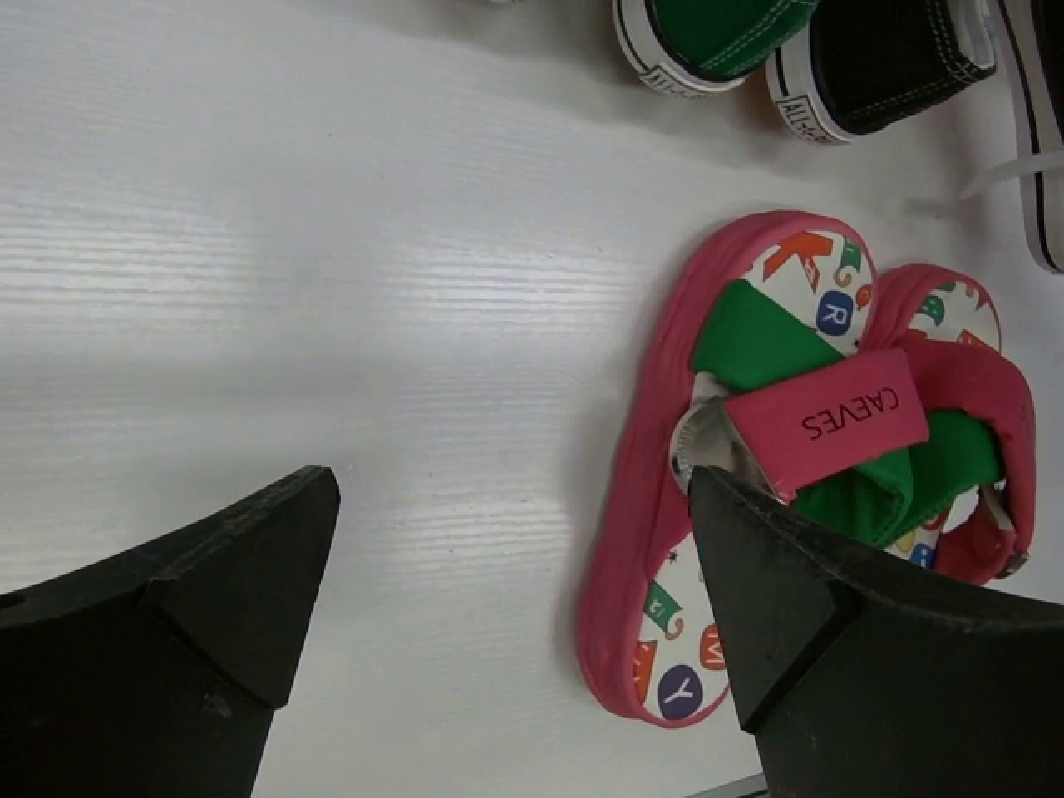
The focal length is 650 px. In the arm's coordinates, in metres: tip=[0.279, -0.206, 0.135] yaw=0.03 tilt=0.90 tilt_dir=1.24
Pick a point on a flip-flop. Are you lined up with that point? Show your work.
Flip-flop: pixel (976, 399)
Spot straight below the gripper: (398, 431)
Offset right in the image ≈ 0.248 m
Offset up in the image ≈ 0.009 m
Image right, in the arm's axes = (cos(yaw), sin(yaw)) = (cos(0.03), sin(0.03)) = (1.000, 0.030)
Image up, in the arm's axes = (-sin(yaw), cos(yaw)) = (-0.030, 1.000)
Move = offset right · image right + offset up · image up = 0.248 · (1.000, 0.030) + 0.009 · (-0.030, 1.000) = (0.248, 0.016) m
Target = tip + move = (0.279, -0.206) + (0.248, 0.016) = (0.527, -0.190) m
Length of the move = √(0.248² + 0.016²) = 0.249 m
Lined up (within 0.02 m)? 0.249 ≥ 0.02, so no
